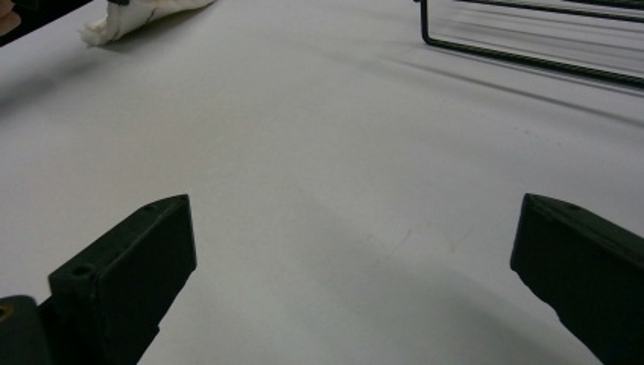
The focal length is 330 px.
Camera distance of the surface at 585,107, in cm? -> 16.3
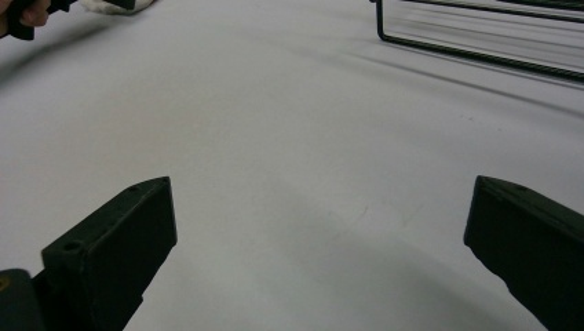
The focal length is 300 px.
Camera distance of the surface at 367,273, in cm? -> 12.7
